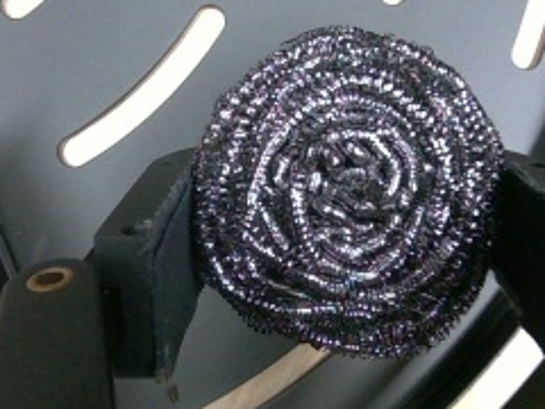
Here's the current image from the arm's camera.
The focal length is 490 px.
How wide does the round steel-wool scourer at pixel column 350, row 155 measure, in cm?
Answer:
5.3
